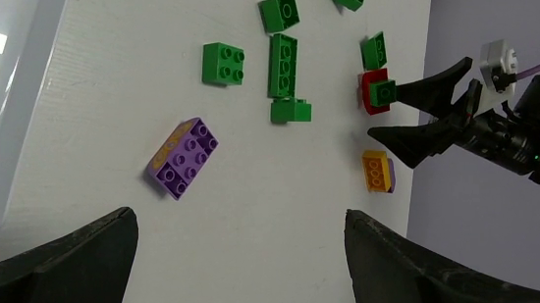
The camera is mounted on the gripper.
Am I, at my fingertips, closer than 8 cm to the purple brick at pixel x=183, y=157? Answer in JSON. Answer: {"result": false}
